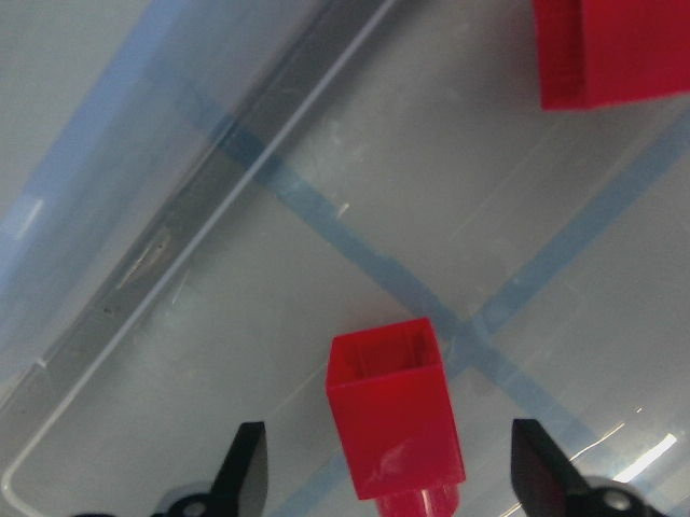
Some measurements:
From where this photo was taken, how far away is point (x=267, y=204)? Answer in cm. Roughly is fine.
Roughly 15 centimetres.
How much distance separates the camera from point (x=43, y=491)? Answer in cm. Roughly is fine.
Depth: 19 centimetres.
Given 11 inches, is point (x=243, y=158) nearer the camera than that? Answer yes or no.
yes
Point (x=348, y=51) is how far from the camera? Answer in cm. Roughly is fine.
I'd estimate 14 centimetres.
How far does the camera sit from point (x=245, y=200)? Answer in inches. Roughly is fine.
6 inches.
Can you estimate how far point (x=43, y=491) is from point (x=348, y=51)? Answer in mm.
That's roughly 192 millimetres.
